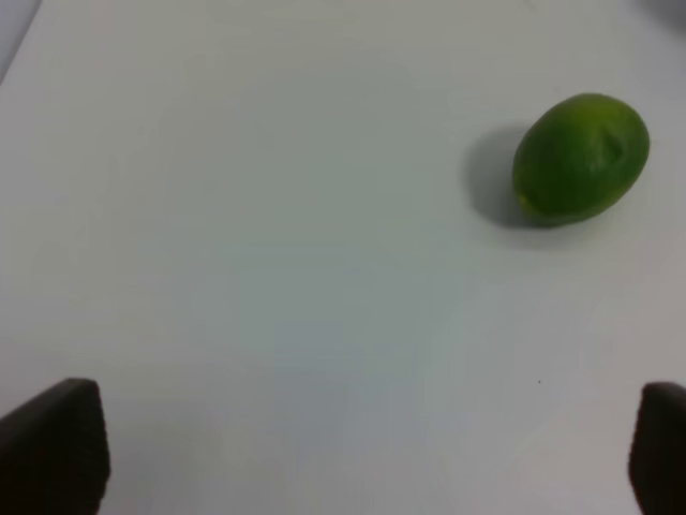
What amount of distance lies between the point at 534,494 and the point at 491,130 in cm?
23.7

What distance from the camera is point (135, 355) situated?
0.368m

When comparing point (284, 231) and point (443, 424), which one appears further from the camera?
point (284, 231)

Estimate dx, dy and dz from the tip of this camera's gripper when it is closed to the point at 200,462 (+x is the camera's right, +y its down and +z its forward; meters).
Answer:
(-0.080, 0.074, 0.215)

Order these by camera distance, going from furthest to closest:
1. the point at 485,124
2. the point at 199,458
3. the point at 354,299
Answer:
the point at 485,124
the point at 354,299
the point at 199,458

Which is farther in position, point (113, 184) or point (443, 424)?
point (113, 184)

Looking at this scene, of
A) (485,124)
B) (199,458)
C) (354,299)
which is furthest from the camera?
(485,124)

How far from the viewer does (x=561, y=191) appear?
1.212 ft

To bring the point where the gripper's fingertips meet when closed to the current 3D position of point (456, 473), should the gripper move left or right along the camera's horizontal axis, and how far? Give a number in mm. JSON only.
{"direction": "right", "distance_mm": 52}

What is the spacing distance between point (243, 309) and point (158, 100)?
170 millimetres

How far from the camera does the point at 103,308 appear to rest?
1.254 ft

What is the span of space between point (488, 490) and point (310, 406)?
0.102 m

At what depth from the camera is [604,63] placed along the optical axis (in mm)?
474

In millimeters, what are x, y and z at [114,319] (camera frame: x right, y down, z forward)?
(-136, 33, 379)

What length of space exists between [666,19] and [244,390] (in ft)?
1.352

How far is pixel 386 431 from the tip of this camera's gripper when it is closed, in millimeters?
234

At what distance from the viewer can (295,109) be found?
451 mm

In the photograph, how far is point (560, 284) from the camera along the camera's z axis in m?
0.395

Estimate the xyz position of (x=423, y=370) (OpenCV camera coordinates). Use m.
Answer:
(0.042, 0.061, 0.366)

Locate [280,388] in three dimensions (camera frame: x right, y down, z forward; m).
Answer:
(-0.038, 0.070, 0.360)

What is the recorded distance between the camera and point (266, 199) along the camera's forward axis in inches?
16.52

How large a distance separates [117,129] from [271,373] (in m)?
0.204

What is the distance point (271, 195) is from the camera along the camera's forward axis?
0.421 metres

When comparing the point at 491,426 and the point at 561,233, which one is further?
the point at 561,233

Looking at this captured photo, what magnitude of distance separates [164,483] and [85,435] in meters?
0.240

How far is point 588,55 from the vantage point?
0.478 m

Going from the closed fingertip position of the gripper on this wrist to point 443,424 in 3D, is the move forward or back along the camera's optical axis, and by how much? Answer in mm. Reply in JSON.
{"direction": "forward", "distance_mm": 227}
